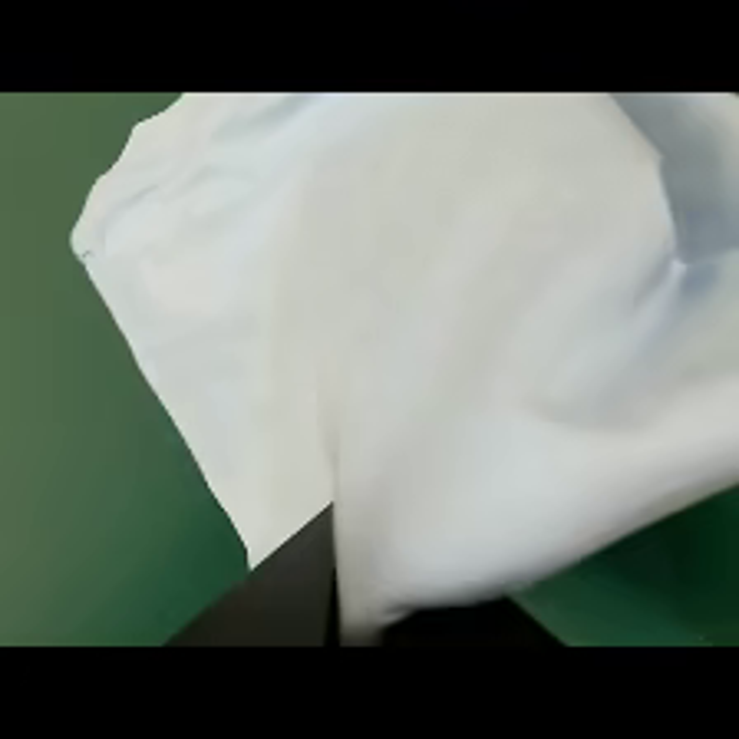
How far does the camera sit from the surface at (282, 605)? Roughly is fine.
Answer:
It's about 5 inches away.
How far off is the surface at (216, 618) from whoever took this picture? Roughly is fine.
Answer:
4 inches from the camera.
